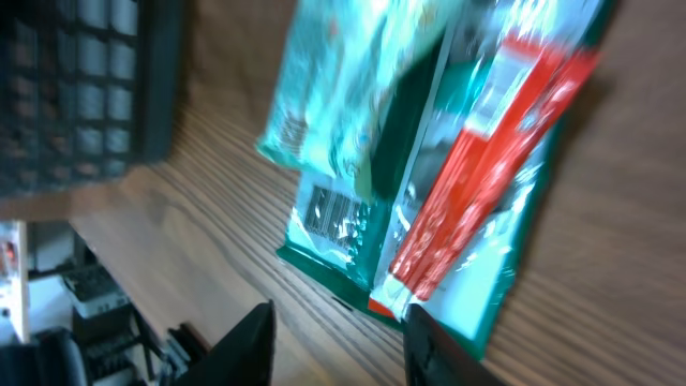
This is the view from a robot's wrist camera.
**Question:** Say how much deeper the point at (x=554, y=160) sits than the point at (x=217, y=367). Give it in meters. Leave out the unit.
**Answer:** 0.09

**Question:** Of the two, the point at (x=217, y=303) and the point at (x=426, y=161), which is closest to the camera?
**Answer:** point at (x=426, y=161)

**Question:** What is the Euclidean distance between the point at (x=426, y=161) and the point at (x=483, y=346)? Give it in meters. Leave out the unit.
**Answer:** 0.10

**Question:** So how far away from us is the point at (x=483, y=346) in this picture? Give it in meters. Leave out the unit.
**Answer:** 0.17

